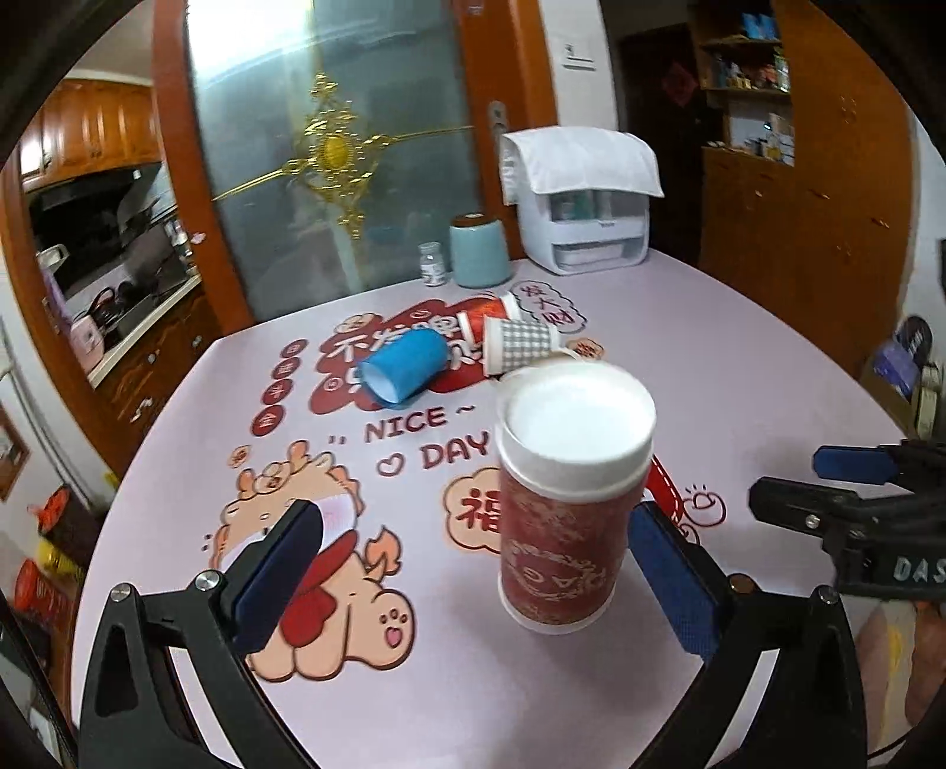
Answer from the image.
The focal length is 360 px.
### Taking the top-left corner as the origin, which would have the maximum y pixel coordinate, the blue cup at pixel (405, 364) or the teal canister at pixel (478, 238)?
The blue cup

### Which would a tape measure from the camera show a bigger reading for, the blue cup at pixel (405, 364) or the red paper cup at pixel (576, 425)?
The blue cup

